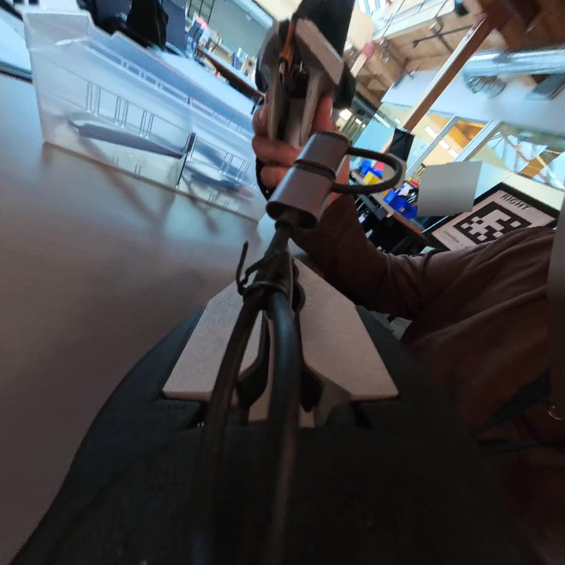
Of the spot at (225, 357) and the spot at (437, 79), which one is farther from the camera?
The spot at (437, 79) is further.

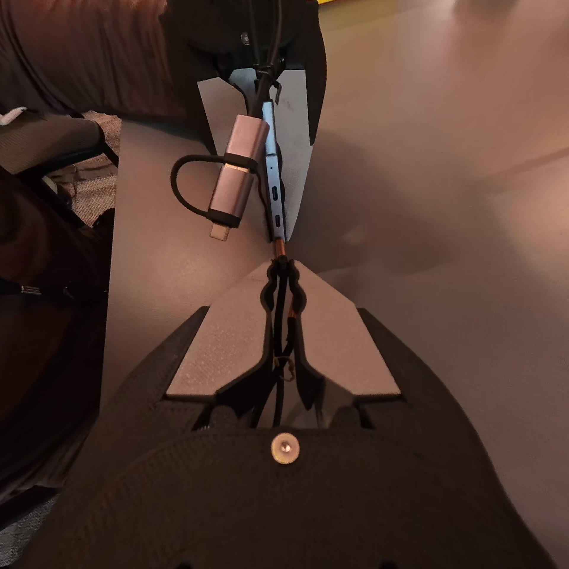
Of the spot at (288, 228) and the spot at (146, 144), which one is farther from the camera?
The spot at (146, 144) is further.

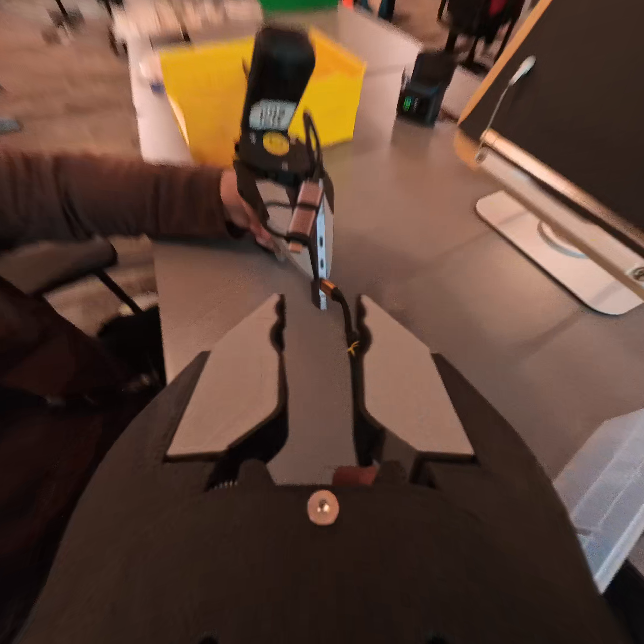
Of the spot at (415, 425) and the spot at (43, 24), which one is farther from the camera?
The spot at (43, 24) is further.

